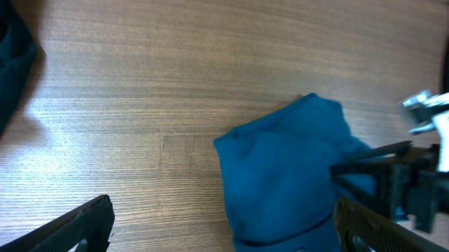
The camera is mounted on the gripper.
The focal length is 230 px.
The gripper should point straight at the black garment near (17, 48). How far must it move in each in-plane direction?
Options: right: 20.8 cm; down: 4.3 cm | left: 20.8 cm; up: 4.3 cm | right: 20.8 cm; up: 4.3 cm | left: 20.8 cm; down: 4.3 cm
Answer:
left: 20.8 cm; up: 4.3 cm
